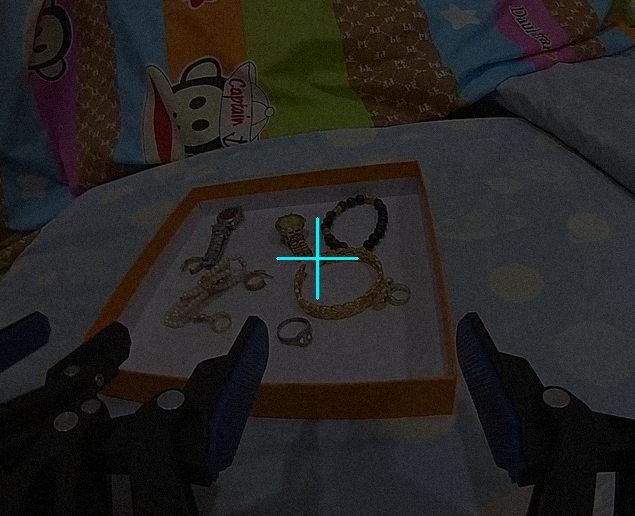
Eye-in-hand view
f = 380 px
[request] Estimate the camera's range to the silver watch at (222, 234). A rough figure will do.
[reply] About 0.31 m from the camera.
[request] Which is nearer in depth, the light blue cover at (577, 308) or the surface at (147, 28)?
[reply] The closer one is the light blue cover at (577, 308).
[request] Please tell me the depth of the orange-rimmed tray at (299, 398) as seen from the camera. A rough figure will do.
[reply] Close to 0.16 m.
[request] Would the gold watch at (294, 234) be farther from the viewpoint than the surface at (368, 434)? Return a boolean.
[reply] True
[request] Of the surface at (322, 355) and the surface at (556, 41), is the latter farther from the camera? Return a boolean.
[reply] True
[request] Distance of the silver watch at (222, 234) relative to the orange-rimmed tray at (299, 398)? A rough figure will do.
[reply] approx 0.18 m
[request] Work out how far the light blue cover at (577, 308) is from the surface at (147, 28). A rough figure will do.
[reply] My estimate is 0.65 m.
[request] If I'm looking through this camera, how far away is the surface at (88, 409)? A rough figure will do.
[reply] Roughly 0.08 m from the viewpoint.
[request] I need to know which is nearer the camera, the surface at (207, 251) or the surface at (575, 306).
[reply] The surface at (575, 306), I think.
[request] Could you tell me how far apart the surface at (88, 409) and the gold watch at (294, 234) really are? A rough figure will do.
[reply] Close to 0.22 m.
